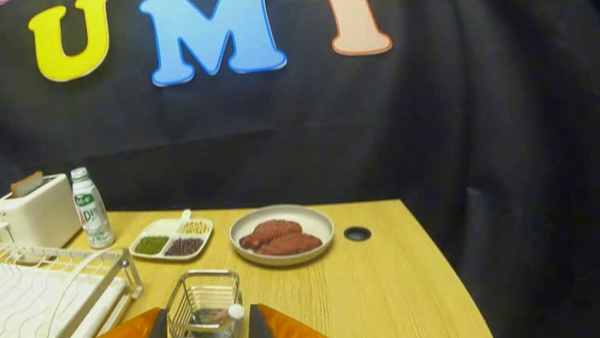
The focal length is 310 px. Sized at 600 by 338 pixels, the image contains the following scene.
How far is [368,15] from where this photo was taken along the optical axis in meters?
0.710

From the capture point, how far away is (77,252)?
0.380 meters

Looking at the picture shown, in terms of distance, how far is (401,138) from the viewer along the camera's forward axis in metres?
0.806

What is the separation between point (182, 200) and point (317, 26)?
2.126ft

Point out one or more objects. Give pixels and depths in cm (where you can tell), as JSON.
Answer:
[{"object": "bottle", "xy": [90, 208], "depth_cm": 50.2}, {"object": "wire rack", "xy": [28, 300]}, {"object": "divided tray", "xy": [171, 240], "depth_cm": 55.7}, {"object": "toaster", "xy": [36, 212], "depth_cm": 44.1}, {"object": "mesh basket", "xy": [206, 315]}]

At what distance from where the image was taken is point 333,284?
17.85 inches

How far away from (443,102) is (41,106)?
3.805 feet

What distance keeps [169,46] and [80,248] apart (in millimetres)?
611

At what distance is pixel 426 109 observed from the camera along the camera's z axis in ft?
2.577

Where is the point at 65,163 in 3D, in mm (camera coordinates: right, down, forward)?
(-681, -33, 712)

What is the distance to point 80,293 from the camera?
14.01 inches

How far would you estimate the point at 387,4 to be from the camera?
0.701m

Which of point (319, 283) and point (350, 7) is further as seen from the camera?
point (350, 7)

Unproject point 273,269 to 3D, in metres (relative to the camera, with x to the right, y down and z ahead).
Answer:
(-0.038, 0.195, 0.499)

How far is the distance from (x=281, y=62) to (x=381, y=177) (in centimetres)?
43.0

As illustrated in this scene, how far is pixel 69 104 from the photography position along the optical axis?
67.1 centimetres

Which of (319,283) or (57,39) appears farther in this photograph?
(57,39)
